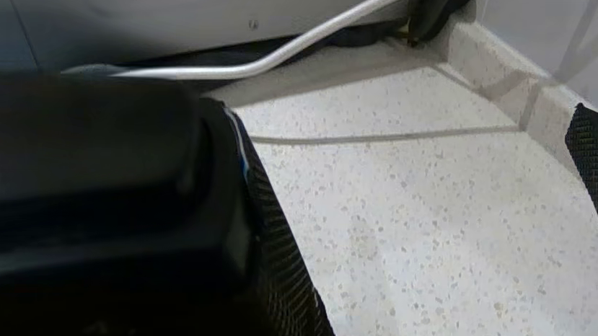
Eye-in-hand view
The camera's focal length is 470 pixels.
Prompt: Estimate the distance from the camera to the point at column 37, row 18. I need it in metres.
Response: about 0.330 metres

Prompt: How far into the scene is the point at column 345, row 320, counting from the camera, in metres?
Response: about 0.243 metres

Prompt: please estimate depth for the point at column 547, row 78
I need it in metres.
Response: about 0.327 metres

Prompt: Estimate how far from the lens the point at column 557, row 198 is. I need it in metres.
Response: about 0.299 metres

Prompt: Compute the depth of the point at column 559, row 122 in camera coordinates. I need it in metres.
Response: about 0.315 metres

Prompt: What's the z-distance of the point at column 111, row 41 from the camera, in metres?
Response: about 0.357 metres

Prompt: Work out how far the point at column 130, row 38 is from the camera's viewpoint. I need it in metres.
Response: about 0.361 metres

